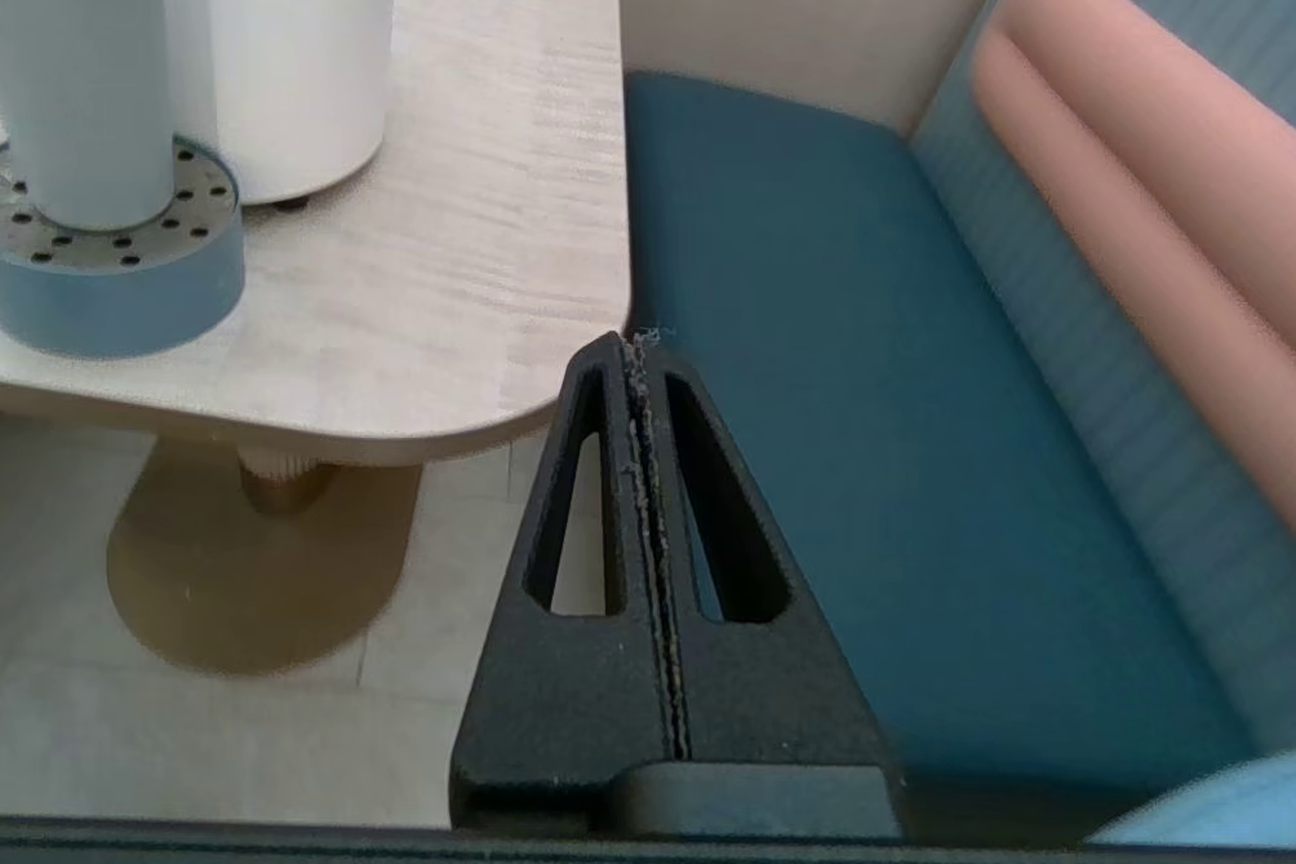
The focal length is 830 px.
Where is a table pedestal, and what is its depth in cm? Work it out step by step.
Location: (257, 539)
Opposite edges: (109, 545), (396, 578)
Apparent span = √((396 − 109)² + (578 − 545)²) = 289 px
Real span ≈ 38.9 cm
Distance from the camera = focal length × real span ÷ apparent span = 830 × 38.9 ÷ 289 = 111.7 cm
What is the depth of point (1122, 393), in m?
0.910
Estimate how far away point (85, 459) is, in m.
1.197
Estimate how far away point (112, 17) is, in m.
0.315
